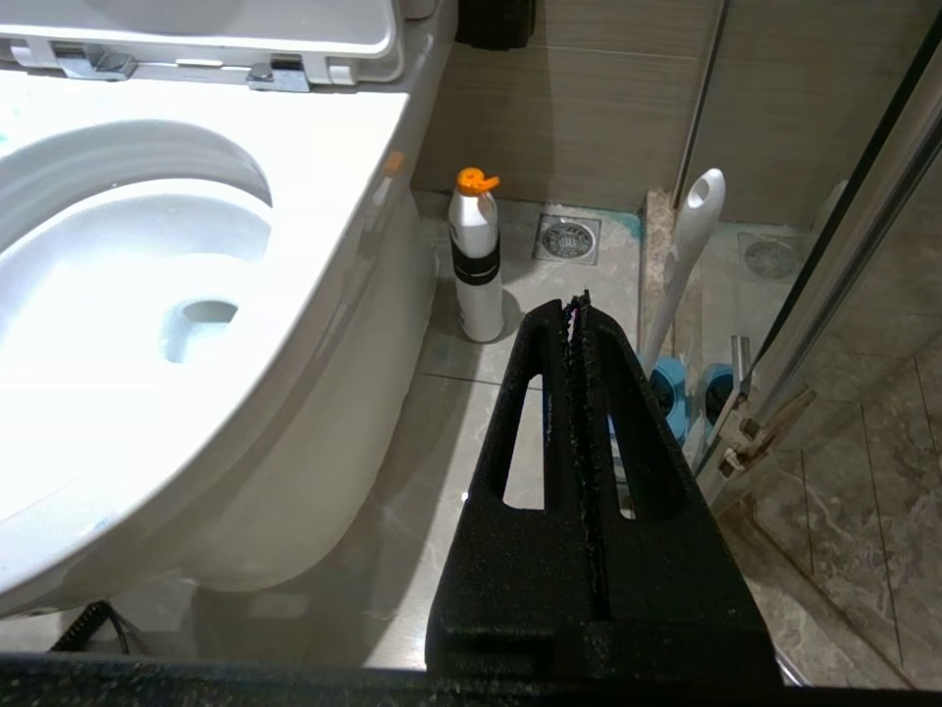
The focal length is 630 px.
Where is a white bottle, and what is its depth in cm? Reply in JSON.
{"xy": [474, 209], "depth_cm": 68.8}
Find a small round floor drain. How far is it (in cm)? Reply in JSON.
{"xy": [565, 239], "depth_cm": 97.1}
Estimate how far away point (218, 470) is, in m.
0.385
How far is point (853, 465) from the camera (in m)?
0.739
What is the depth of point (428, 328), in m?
0.890
